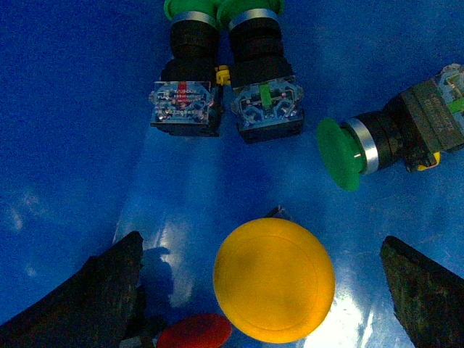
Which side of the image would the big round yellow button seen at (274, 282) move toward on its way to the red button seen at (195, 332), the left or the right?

Left.

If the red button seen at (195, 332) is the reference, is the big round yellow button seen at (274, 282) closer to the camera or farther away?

Closer.

